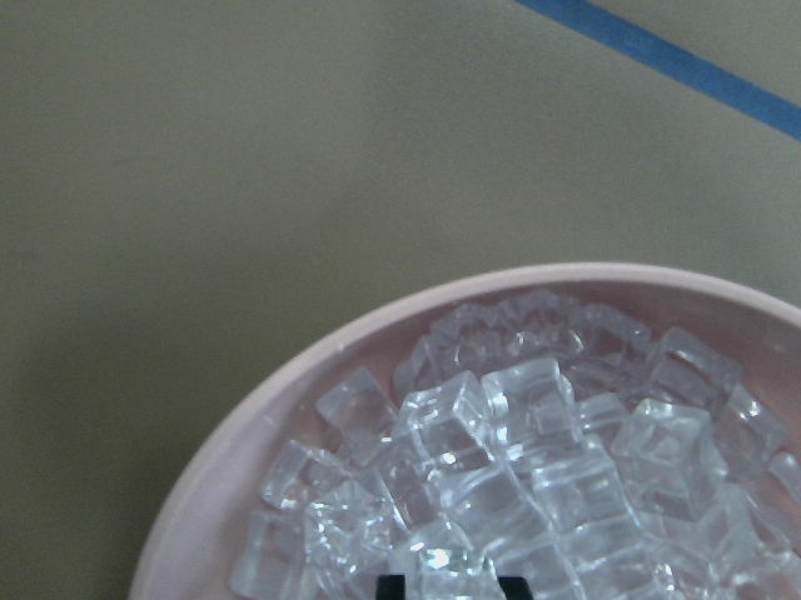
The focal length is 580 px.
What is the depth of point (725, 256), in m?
0.214
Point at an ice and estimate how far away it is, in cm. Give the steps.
Pixel: (671, 465)
Edges: (612, 446), (726, 471)
Size in pixels = √((726 − 612)² + (471 − 446)²) = 117 px
Real size ≈ 3.4 cm
Depth = focal length × real size ÷ size in pixels = 580 × 3.4 ÷ 117 = 16.9 cm
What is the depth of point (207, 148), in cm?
20.4
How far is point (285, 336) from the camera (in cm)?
21.6
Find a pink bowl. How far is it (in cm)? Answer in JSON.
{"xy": [195, 540], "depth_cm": 15.0}
